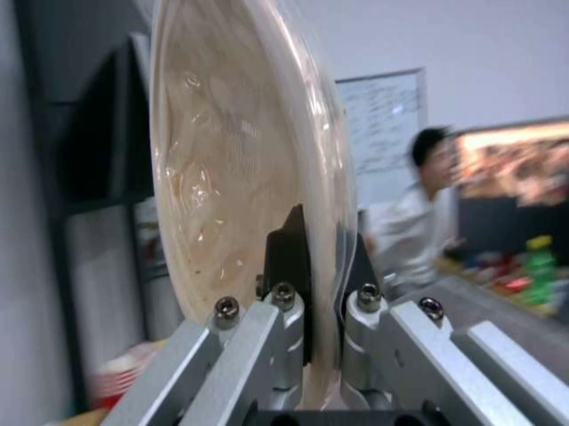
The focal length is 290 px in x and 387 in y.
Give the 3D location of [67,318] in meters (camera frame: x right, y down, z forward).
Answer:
(-0.609, 0.215, 0.801)

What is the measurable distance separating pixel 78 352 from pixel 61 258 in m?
0.215

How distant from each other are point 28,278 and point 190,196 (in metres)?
0.801

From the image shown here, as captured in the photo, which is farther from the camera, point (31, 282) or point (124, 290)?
point (124, 290)

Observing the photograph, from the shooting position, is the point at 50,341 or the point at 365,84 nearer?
the point at 50,341

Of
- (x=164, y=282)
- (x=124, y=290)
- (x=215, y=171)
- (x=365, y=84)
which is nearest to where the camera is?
(x=215, y=171)

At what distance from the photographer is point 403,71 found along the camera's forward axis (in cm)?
258.9

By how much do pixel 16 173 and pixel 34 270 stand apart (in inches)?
7.55

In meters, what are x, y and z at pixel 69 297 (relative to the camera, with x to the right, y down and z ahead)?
(-0.599, 0.168, 0.792)

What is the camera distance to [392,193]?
2668 millimetres

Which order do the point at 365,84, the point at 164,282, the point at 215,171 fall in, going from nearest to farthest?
the point at 215,171
the point at 164,282
the point at 365,84

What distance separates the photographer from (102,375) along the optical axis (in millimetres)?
927

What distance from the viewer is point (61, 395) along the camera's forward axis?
2.678 feet

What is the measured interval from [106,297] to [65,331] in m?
0.294

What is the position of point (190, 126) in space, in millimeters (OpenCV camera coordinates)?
(-64, -46, 195)

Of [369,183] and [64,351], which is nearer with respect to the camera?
[64,351]

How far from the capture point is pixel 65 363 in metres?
0.834

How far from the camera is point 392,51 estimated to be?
2.591 metres

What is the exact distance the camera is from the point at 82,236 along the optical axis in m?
0.949

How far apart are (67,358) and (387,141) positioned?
2.510 metres

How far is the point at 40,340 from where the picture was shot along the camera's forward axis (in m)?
0.755

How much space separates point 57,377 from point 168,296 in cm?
85.7

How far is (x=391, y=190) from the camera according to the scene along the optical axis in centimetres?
265.7
